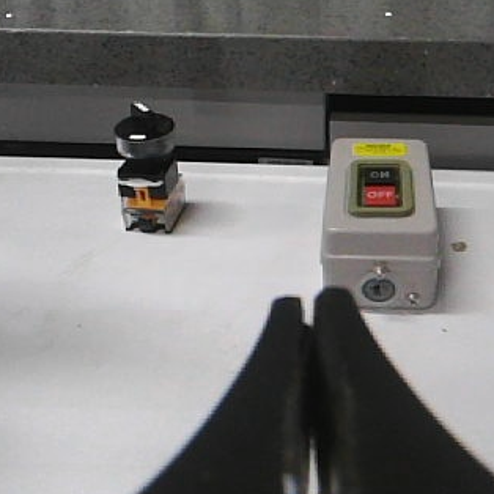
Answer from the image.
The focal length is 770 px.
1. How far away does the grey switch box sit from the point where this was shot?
37.9cm
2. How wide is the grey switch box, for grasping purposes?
5.6cm
